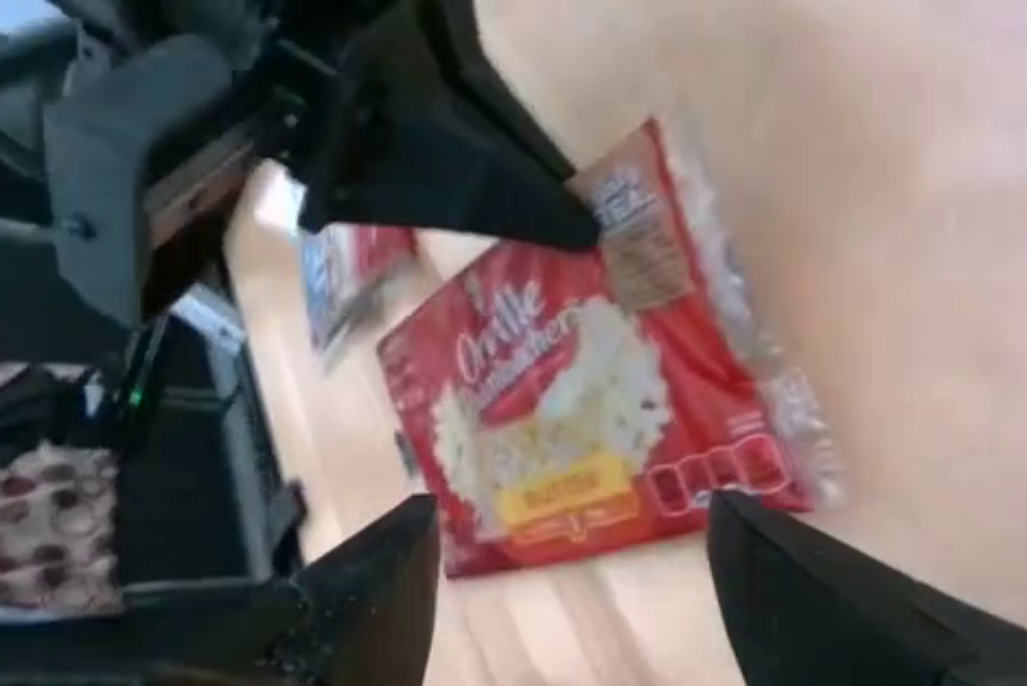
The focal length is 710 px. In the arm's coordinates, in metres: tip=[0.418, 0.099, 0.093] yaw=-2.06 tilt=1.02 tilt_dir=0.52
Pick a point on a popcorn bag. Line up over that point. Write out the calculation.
Popcorn bag: pixel (579, 402)
Spot straight below the gripper: (880, 505)
Error right in the image ≈ -0.076 m
Error up in the image ≈ 0.030 m
Image right, in the arm's axes = (cos(yaw), sin(yaw)) = (cos(-2.06), sin(-2.06)) = (-0.470, -0.883)
Image up, in the arm's axes = (-sin(yaw), cos(yaw)) = (0.883, -0.470)
Move = error right × image right + error up × image up = -0.076 × (-0.470, -0.883) + 0.030 × (0.883, -0.470) = (0.062, 0.053) m
Target = tip + move = (0.418, 0.099) + (0.062, 0.053) = (0.480, 0.152) m
Length of the move = √(0.062² + 0.053²) = 0.082 m
Lined up already (within 0.02 m)? 0.082 ≥ 0.02, so no
